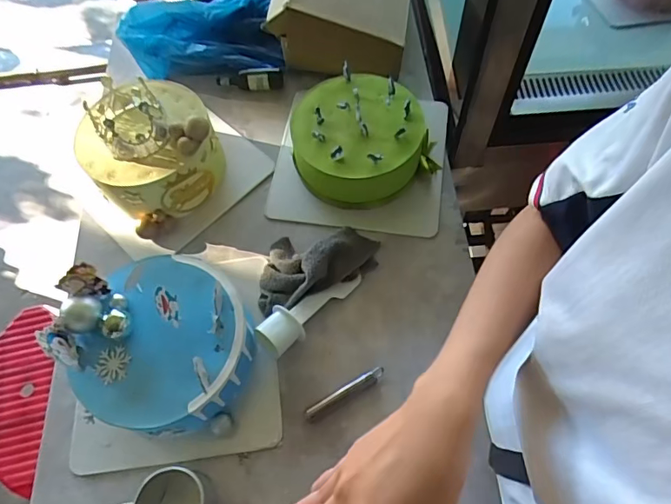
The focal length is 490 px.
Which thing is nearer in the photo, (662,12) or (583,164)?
(583,164)

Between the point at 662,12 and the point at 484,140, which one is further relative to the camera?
the point at 662,12

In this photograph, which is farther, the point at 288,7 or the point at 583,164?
the point at 288,7

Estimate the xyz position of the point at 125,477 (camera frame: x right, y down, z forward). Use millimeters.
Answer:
(-260, 280, 604)

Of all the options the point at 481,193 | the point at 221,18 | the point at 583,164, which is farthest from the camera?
the point at 481,193

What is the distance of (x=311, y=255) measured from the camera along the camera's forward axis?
66.5 cm

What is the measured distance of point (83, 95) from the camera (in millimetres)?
1975

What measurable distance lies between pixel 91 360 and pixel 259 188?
352mm

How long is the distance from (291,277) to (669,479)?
496 millimetres

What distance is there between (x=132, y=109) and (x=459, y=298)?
0.565 meters

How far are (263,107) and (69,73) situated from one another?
5.342 ft

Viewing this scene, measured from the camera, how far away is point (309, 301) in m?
0.677

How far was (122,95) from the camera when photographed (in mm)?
732

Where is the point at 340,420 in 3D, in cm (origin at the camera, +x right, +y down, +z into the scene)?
(0.6, 21.3, 61.7)

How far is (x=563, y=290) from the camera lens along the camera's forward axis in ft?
0.992

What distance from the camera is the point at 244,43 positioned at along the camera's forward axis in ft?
2.963

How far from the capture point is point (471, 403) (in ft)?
0.945

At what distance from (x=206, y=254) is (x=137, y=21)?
487 millimetres

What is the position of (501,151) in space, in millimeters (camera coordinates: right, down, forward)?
(299, -181, 880)

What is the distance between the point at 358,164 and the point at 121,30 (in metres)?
0.532

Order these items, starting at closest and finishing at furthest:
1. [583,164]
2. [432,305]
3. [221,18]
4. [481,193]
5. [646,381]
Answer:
[646,381]
[583,164]
[432,305]
[221,18]
[481,193]

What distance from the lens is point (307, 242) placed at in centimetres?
74.1

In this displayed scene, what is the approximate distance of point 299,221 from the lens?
2.493ft
